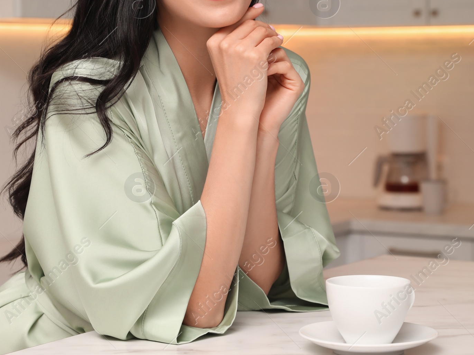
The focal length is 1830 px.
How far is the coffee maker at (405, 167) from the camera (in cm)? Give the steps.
Endpoints: (407, 115), (403, 210)
Actual size ≈ 20.9 cm
Size in pixels = √((407 − 403)² + (210 − 115)²) = 95 px
Depth = focal length × actual size ÷ size in pixels = 1830 × 20.9 ÷ 95 = 402.6 cm
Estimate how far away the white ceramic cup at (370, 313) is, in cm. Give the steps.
Endpoints: (326, 297), (414, 297)
Actual size ≈ 8.1 cm
Size in pixels = 414 − 326 = 88 px
Depth = focal length × actual size ÷ size in pixels = 1830 × 8.1 ÷ 88 = 168.4 cm
